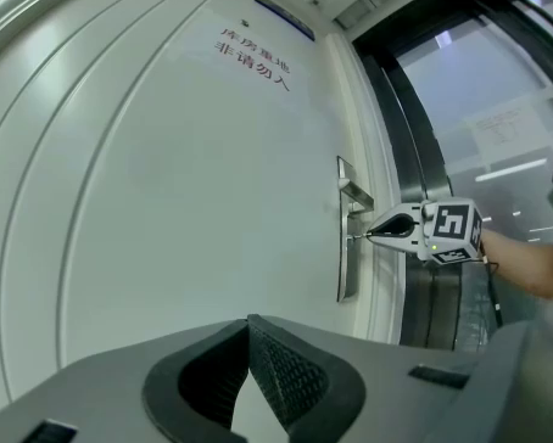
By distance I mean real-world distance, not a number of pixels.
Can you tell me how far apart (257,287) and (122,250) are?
0.580ft

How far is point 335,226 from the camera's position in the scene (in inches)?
15.20

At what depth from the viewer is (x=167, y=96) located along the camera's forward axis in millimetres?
203

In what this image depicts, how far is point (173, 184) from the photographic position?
0.20 m

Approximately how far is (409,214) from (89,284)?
0.48m

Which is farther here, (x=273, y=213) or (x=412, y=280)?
(x=412, y=280)

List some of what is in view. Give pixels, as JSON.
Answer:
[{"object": "key", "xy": [359, 236]}]

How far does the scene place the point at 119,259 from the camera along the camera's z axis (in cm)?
14.4

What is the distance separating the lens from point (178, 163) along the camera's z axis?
0.664 feet

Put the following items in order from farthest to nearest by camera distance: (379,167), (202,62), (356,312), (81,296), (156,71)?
(379,167), (356,312), (202,62), (156,71), (81,296)

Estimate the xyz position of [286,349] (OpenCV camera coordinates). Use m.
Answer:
(0.006, 0.057, 0.072)

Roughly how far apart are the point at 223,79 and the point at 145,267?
32.6 cm

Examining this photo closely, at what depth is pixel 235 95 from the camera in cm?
28.0

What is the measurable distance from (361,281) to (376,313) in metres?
0.09

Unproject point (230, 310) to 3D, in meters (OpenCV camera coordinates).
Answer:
(-0.056, 0.115, 0.214)

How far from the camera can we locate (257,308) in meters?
0.24

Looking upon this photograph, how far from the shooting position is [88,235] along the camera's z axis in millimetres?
127

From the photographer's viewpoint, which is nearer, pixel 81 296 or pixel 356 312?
pixel 81 296
